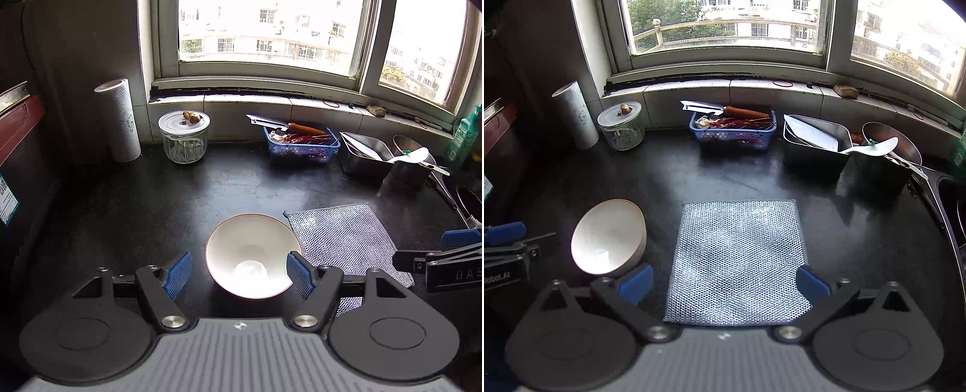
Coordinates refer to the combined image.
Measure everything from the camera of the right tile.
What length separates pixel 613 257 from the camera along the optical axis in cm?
29.3

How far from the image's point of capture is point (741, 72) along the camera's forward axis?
43.0 centimetres

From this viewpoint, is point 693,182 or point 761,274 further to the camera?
point 693,182

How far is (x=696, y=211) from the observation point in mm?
354

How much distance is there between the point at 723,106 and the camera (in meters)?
0.446

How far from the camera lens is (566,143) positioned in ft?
1.656

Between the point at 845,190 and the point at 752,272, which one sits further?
the point at 845,190

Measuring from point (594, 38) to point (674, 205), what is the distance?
47.6 centimetres

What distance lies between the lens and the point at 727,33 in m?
0.409

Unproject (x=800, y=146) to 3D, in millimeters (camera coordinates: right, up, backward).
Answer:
(134, 112, -355)

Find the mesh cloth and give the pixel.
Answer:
(738, 262)

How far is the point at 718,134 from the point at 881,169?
1.036ft

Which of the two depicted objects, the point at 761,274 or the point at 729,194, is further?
the point at 729,194

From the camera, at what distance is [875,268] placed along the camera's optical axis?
0.273 meters

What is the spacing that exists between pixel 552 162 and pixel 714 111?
0.457m

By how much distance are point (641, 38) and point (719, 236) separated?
0.528 meters

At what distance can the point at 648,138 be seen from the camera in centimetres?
49.0

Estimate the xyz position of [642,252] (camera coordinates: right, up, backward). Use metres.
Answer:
(-0.099, -0.049, -0.269)
